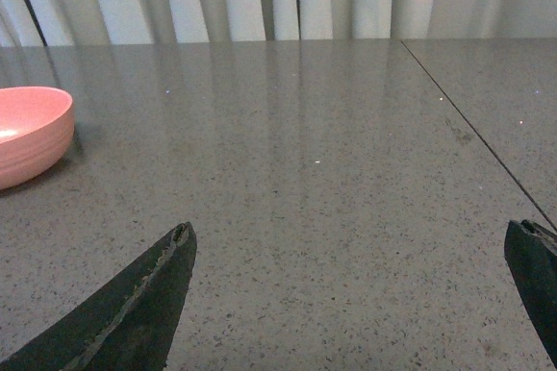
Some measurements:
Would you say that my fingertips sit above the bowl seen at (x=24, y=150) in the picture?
no

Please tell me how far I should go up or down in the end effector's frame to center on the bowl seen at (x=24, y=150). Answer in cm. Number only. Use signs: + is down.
8.1

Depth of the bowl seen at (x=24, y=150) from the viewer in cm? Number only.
29.3

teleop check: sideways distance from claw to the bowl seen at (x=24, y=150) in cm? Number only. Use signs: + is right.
-22.8

